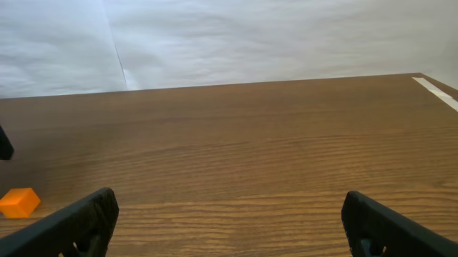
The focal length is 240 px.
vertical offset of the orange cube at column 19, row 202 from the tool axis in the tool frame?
Down: 14.2 centimetres.
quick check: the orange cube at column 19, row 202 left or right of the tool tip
Left.
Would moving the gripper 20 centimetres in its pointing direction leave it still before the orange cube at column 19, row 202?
No.
